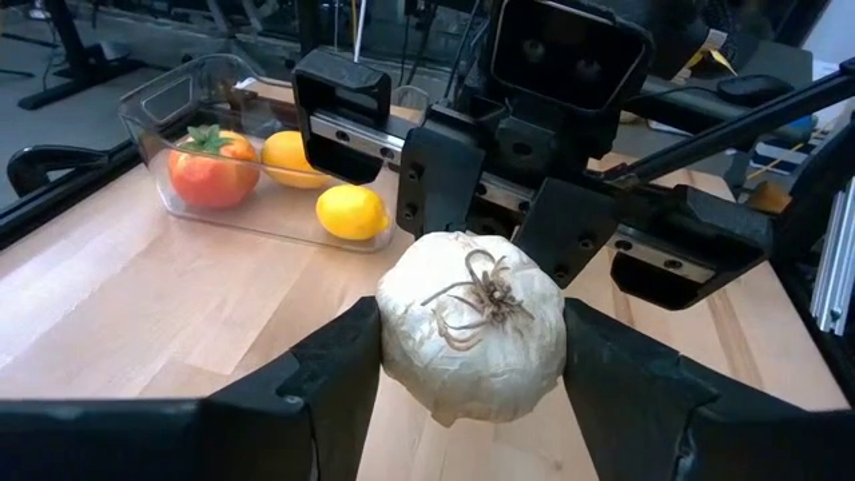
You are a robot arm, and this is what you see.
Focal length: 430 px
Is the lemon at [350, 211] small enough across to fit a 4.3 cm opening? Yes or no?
No.
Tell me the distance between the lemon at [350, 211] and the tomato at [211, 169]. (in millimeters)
131 mm.
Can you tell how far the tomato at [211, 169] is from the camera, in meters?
0.386 m.
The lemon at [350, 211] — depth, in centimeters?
39.0 cm.
